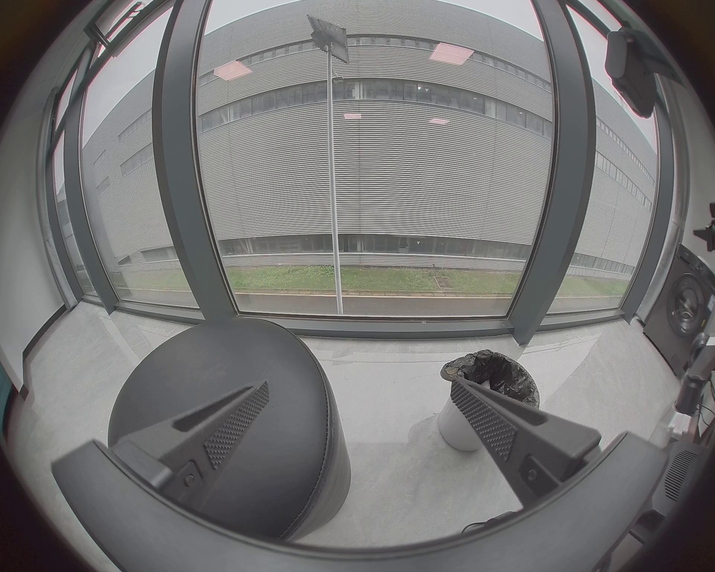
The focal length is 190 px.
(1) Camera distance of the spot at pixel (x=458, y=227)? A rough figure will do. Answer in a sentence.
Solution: Along the camera's viewing axis, the spot at pixel (x=458, y=227) is 62 cm out.
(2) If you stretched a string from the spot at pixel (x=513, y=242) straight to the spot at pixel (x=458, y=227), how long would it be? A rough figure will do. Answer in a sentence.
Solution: The Euclidean distance from the spot at pixel (x=513, y=242) to the spot at pixel (x=458, y=227) measures 28 cm.
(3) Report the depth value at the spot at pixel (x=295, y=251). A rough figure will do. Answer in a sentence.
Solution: The spot at pixel (x=295, y=251) has a depth from the camera of 68 cm.
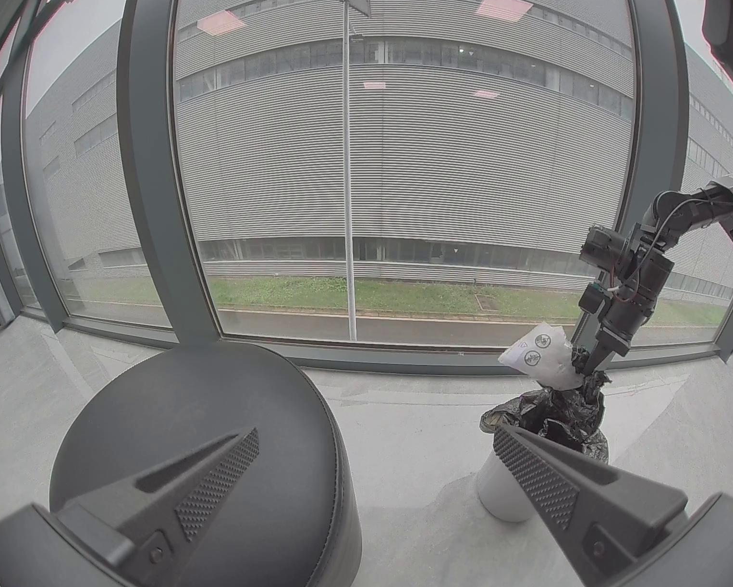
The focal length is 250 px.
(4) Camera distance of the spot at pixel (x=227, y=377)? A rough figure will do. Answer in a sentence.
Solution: Along the camera's viewing axis, the spot at pixel (x=227, y=377) is 22 cm out.
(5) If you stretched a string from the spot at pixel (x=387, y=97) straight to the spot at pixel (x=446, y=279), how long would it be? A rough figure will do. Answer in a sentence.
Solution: The Euclidean distance from the spot at pixel (x=387, y=97) to the spot at pixel (x=446, y=279) measures 49 cm.
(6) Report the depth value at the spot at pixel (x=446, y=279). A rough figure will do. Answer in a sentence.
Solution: The spot at pixel (x=446, y=279) has a depth from the camera of 70 cm.
